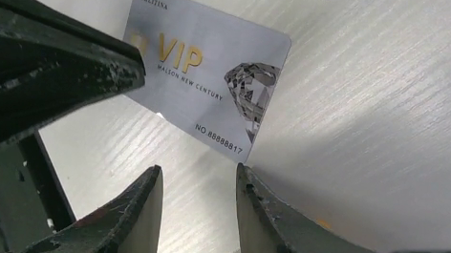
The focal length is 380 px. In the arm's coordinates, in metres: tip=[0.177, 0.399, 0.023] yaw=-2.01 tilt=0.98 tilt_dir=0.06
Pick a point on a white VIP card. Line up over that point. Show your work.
White VIP card: pixel (214, 63)
Going straight down, the gripper lands at: (216, 170)
Error right in the picture ~ 0.000 m
Error up in the picture ~ 0.045 m
Picture right, in the arm's axes = (cos(yaw), sin(yaw)) = (cos(-2.01), sin(-2.01)) = (-0.425, -0.905)
Picture up, in the arm's axes = (-sin(yaw), cos(yaw)) = (0.905, -0.425)
Move = error right * picture right + error up * picture up = 0.000 * (-0.425, -0.905) + 0.045 * (0.905, -0.425) = (0.041, -0.019) m
Goal = tip + move = (0.177, 0.399) + (0.041, -0.019) = (0.218, 0.380) m
Length of the move = sqrt(0.041**2 + (-0.019)**2) = 0.045 m
Lined up before the move (within 0.02 m)? 0.045 >= 0.02, so no
